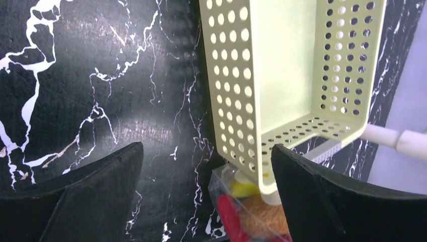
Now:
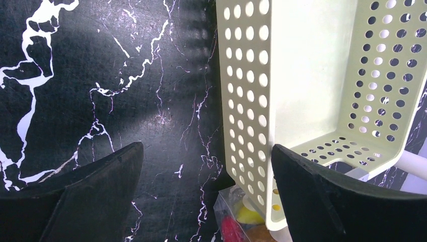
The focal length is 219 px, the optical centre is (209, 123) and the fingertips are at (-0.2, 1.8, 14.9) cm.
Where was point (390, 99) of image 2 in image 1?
[352, 78]
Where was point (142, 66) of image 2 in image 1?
[136, 53]
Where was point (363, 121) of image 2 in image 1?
[332, 100]
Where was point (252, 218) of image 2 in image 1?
[245, 190]
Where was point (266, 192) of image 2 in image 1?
[256, 165]
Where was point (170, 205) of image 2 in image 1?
[167, 188]
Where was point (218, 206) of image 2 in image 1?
[212, 185]
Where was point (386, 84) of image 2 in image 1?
[347, 66]
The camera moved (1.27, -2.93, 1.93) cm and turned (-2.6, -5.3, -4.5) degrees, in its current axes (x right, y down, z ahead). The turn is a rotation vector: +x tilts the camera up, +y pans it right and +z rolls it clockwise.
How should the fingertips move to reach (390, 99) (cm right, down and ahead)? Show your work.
Match in image 1: (352, 78)
Lens distortion: small
With the camera's turn undone = (352, 78) rotated by (2.6, 5.3, 4.5) degrees = (388, 77)
Shift in y = 77 - 99 = -22 px
Pixels from centre = 77 - 123 = -46 px
Depth = (focal length * move down - pixels from centre * move ahead) / shift = (219 * (-2.93) - (-46) * 1.93) / (-22) = (-641.67 - (-88.78)) / (-22) = -552.89 / (-22) = 25.1 cm
Right of the camera ≈ 21.2 cm
Down from the camera ≈ -2.8 cm
Offset = (right, down, depth) - fingertips = (21.2, -2.8, 25.1) - (-0.2, 1.8, 14.9) = (21.4, -4.6, 10.2) cm
Is that point where the fingertips would close? no
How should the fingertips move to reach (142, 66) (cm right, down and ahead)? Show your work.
Match in image 1: (136, 53)
Lens distortion: small
With the camera's turn undone = (136, 53) rotated by (2.6, 5.3, 4.5) degrees = (163, 39)
Shift in y = 39 - 66 = -27 px
Pixels from centre = 39 - 123 = -84 px
Depth = (focal length * move down - pixels from centre * move ahead) / shift = (219 * (-2.93) - (-84) * 1.93) / (-27) = (-641.67 - (-162.12)) / (-27) = -479.55 / (-27) = 17.8 cm
Right of the camera = (x - centre x) * depth / focal length = (142 - 209) * 17.8 / 219 = -5.4 cm
Down from the camera = (y - centre y) * depth / focal length = (66 - 123) * 17.8 / 219 = -4.6 cm
Offset = (right, down, depth) - fingertips = (-5.4, -4.6, 17.8) - (-0.2, 1.8, 14.9) = (-5.2, -6.4, 2.9) cm
Is that point where the fingertips would close? no
